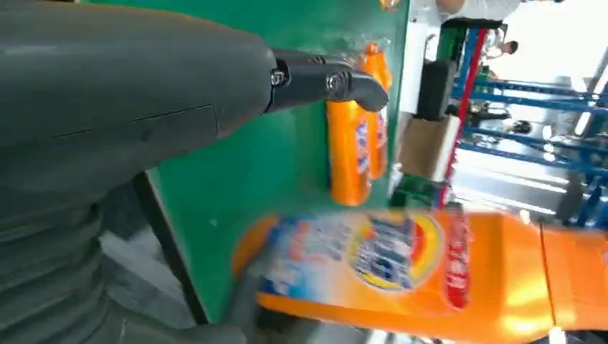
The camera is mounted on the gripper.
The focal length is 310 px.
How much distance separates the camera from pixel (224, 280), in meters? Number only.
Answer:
0.426
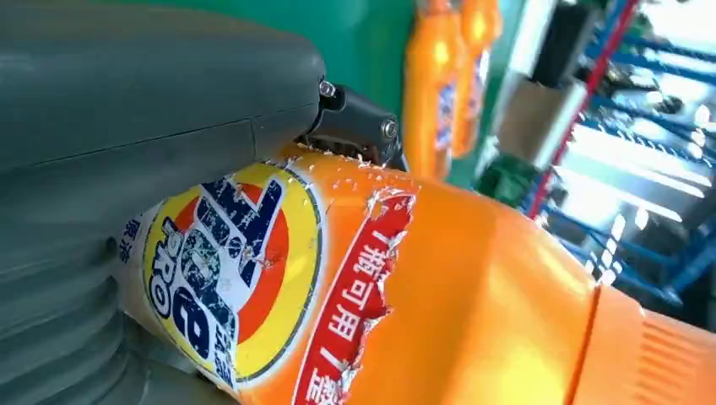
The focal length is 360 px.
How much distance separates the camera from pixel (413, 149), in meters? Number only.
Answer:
0.550
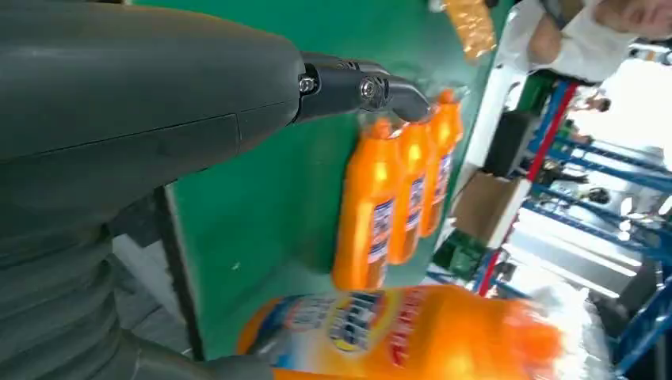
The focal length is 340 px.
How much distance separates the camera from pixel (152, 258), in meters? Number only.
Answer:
0.943
